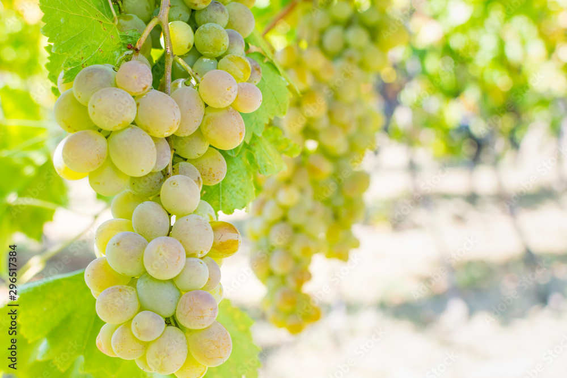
- the green grape at (132, 151) est. width: 2 cm
- farther one between the green grape leaf at (269, 98) and the green grape at (132, 151): The green grape leaf
